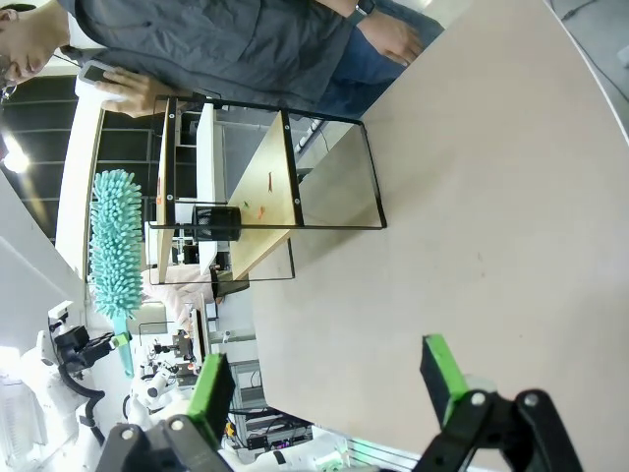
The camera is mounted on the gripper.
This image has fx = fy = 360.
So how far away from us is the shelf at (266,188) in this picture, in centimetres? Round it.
Approximately 60 cm
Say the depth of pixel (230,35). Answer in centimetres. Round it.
Approximately 57 cm
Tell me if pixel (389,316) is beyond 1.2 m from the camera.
No
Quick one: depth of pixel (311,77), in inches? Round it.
Approximately 28 in
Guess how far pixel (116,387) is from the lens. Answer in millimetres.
Approximately 4796 mm
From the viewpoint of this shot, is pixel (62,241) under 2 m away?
No
